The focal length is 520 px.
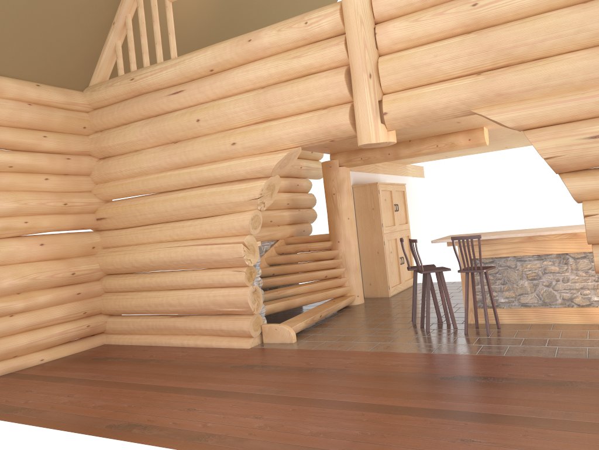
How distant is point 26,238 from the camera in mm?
8042

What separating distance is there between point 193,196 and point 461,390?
4850 mm

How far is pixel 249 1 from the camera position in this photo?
1082 cm

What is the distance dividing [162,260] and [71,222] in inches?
72.3

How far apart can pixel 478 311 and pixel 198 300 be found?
13.6 feet

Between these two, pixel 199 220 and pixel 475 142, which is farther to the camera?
pixel 475 142

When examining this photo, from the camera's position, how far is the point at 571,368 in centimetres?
514

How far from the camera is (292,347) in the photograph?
7.28 metres

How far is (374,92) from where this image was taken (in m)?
6.35

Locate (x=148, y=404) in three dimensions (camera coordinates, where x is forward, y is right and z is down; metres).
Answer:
(5.41, -1.58, 1.87)

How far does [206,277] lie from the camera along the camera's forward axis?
7.85 m

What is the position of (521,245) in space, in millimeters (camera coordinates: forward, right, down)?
(7184, 3075, 288)

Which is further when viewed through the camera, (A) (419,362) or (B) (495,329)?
(B) (495,329)

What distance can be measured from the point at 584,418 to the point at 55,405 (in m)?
5.21

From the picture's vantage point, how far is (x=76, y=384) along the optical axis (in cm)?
651

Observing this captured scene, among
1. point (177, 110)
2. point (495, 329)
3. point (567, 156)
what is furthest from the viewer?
point (177, 110)

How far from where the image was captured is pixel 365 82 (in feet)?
20.8

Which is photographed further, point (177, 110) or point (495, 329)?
point (177, 110)

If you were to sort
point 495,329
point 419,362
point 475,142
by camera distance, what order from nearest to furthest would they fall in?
1. point 419,362
2. point 495,329
3. point 475,142

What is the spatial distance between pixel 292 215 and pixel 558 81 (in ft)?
21.5

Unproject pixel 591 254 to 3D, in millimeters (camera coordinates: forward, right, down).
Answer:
(6837, 3843, 382)

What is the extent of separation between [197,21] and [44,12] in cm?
307

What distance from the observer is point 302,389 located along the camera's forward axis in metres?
5.36
